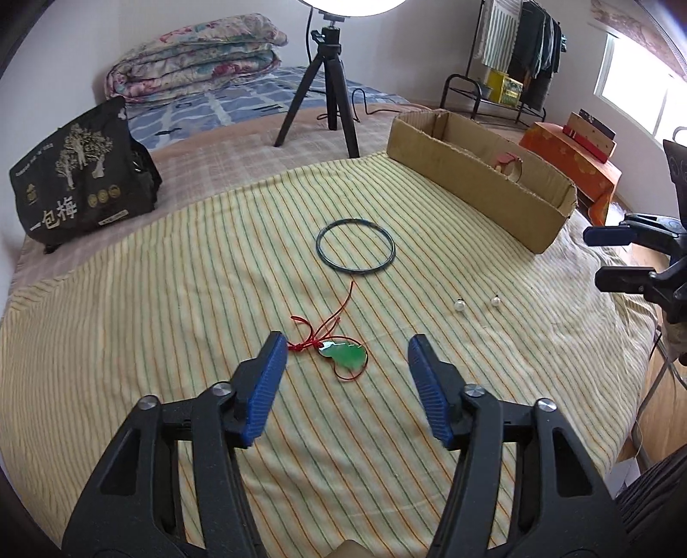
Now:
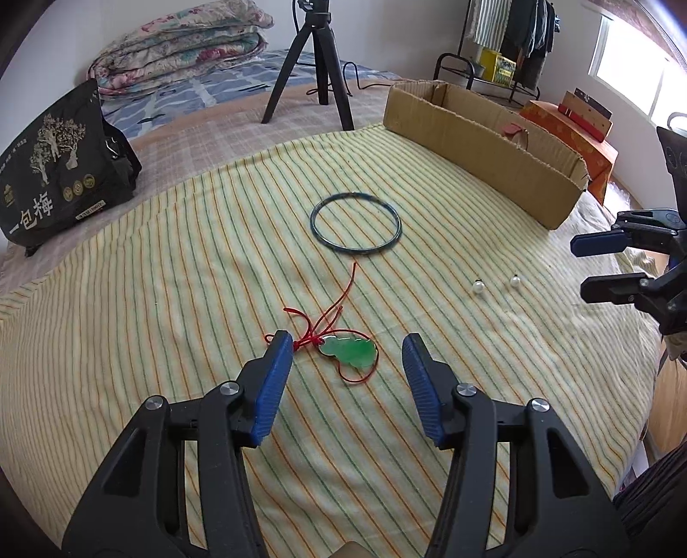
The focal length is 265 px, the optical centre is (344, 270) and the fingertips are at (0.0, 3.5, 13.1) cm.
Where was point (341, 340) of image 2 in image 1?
[337, 345]
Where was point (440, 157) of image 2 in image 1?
[436, 185]
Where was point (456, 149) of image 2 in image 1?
[451, 179]
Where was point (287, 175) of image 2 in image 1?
[296, 200]
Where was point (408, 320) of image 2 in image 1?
[394, 331]
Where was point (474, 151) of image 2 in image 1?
[467, 181]
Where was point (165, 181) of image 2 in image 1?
[185, 196]
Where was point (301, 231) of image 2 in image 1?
[307, 251]
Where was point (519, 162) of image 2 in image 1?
[508, 191]
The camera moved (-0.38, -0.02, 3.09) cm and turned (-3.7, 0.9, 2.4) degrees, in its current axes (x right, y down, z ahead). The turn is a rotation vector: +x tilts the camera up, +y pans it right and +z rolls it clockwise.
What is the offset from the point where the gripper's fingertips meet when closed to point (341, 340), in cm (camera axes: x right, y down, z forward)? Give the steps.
Same point in image 1: (337, 345)
Lens distortion: too large to triangulate
Depth by eye: about 14.2 cm
Right of the camera = (x - centre x) * depth / focal length = (341 - 344) * 14.2 / 265 = -0.2 cm
Down from the camera = (y - centre y) * depth / focal length = (340 - 270) * 14.2 / 265 = 3.8 cm
From the fingertips = (right, down, depth) - fingertips = (-0.2, 3.8, 14.2) - (0.0, 3.5, 13.1) = (-0.2, 0.3, 1.1) cm
Would the fingertips close on that exact spot? maybe
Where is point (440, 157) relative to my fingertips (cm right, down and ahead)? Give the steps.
Same point in image 1: (436, 185)
Lens distortion: too large to triangulate
Depth by eye: about 27.9 cm
Right of the camera: about 11.3 cm
Down from the camera: about -13.5 cm
From the fingertips = (right, down, depth) - fingertips = (11.3, -13.5, 27.9) - (0.0, 3.5, 13.1) = (11.3, -17.0, 14.8) cm
Would the fingertips close on that exact spot? no
